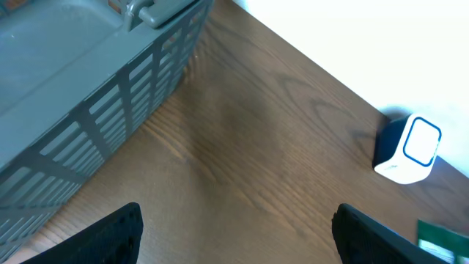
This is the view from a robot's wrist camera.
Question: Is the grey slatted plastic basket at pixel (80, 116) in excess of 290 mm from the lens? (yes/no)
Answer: no

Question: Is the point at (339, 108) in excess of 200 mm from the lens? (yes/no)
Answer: yes

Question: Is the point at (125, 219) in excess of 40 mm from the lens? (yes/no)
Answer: yes

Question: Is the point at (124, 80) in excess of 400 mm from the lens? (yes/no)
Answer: no

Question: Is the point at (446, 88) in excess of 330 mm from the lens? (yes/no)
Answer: yes

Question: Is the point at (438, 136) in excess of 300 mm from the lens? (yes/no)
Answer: yes

